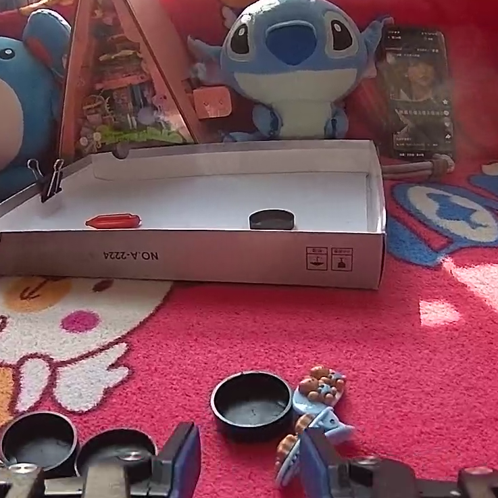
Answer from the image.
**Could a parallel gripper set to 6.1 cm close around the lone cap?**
yep

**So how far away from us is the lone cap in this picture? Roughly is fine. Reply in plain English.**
Measured from the camera, the lone cap is 21 cm away.

